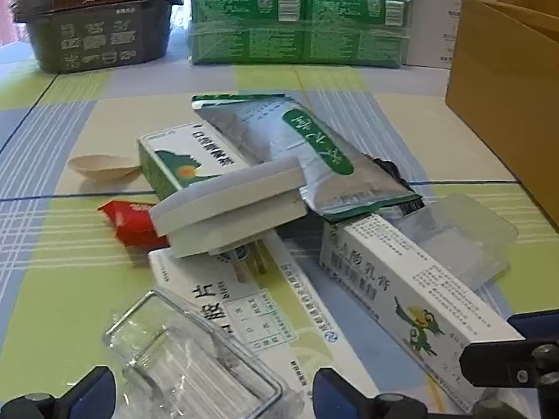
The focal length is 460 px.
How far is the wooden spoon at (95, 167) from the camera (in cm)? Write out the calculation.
Real size ≈ 5.1 cm
Endpoints: (70, 167), (140, 167)
Apparent size = 140 − 70 = 70 px
Depth = focal length × real size ÷ apparent size = 460 × 5.1 ÷ 70 = 33.5 cm
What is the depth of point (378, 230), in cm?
23.0
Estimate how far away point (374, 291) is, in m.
0.227
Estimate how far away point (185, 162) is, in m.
0.294
